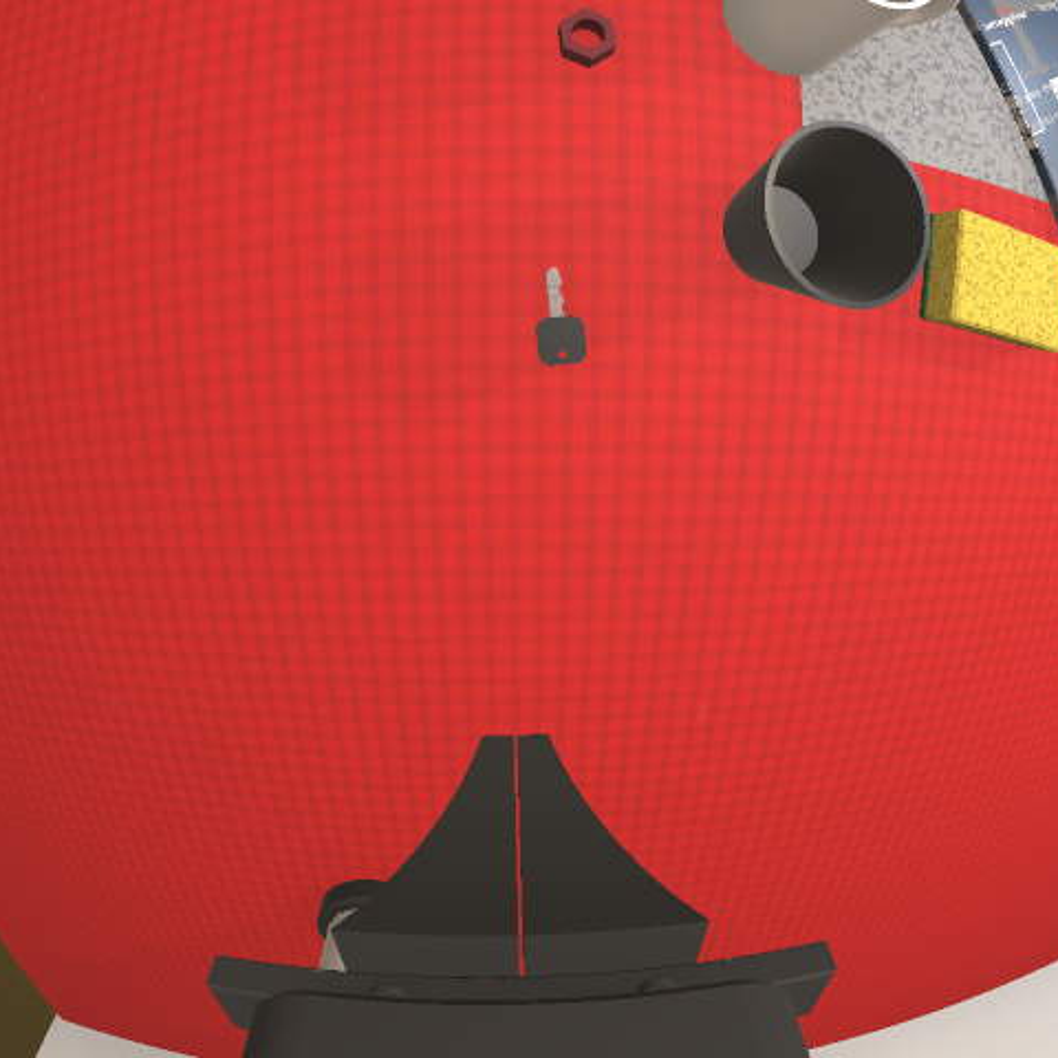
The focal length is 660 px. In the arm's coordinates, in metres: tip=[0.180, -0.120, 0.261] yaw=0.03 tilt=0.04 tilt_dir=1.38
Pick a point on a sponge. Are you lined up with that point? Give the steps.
Sponge: at (997, 281)
Where the gripper would land: (505, 483)
Error right in the picture ≈ 0.263 m
Error up in the picture ≈ 0.120 m
Picture right, in the arm's axes = (cos(yaw), sin(yaw)) = (cos(0.03), sin(0.03)) = (1.000, 0.030)
Picture up, in the arm's axes = (-sin(yaw), cos(yaw)) = (-0.030, 1.000)
Move = error right * picture right + error up * picture up = 0.263 * (1.000, 0.030) + 0.120 * (-0.030, 1.000) = (0.259, 0.128) m
New position = tip + move = (0.180, -0.120) + (0.259, 0.128) = (0.439, 0.008) m
Distance to move = sqrt(0.259^2 + 0.128^2) = 0.289 m
Lined up (within 0.02 m)? 0.289 >= 0.02, so no
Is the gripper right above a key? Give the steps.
Key: at (558, 329)
Where the gripper would land: (505, 483)
Error right in the picture ≈ 0.026 m
Error up in the picture ≈ 0.077 m
Picture right, in the arm's axes = (cos(yaw), sin(yaw)) = (cos(0.03), sin(0.03)) = (1.000, 0.030)
Picture up, in the arm's axes = (-sin(yaw), cos(yaw)) = (-0.030, 1.000)
Move = error right * picture right + error up * picture up = 0.026 * (1.000, 0.030) + 0.077 * (-0.030, 1.000) = (0.024, 0.078) m
New position = tip + move = (0.180, -0.120) + (0.024, 0.078) = (0.204, -0.042) m
Distance to move = sqrt(0.024^2 + 0.078^2) = 0.082 m
Lined up (within 0.02 m)? 0.082 >= 0.02, so no
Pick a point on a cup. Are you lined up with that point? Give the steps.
Cup: at (832, 217)
Where the gripper would land: (505, 483)
Error right in the picture ≈ 0.162 m
Error up in the picture ≈ 0.140 m
Picture right, in the arm's axes = (cos(yaw), sin(yaw)) = (cos(0.03), sin(0.03)) = (1.000, 0.030)
Picture up, in the arm's axes = (-sin(yaw), cos(yaw)) = (-0.030, 1.000)
Move = error right * picture right + error up * picture up = 0.162 * (1.000, 0.030) + 0.140 * (-0.030, 1.000) = (0.158, 0.145) m
New position = tip + move = (0.180, -0.120) + (0.158, 0.145) = (0.338, 0.025) m
Distance to move = sqrt(0.158^2 + 0.145^2) = 0.214 m
Lined up (within 0.02 m)? 0.214 >= 0.02, so no
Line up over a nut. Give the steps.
Nut: at (594, 25)
Where the gripper would land: (505, 483)
Error right in the picture ≈ 0.046 m
Error up in the picture ≈ 0.235 m
Picture right, in the arm's axes = (cos(yaw), sin(yaw)) = (cos(0.03), sin(0.03)) = (1.000, 0.030)
Picture up, in the arm's axes = (-sin(yaw), cos(yaw)) = (-0.030, 1.000)
Move = error right * picture right + error up * picture up = 0.046 * (1.000, 0.030) + 0.235 * (-0.030, 1.000) = (0.039, 0.236) m
New position = tip + move = (0.180, -0.120) + (0.039, 0.236) = (0.219, 0.116) m
Distance to move = sqrt(0.039^2 + 0.236^2) = 0.239 m
Already lined up (within 0.02 m)? 0.239 >= 0.02, so no
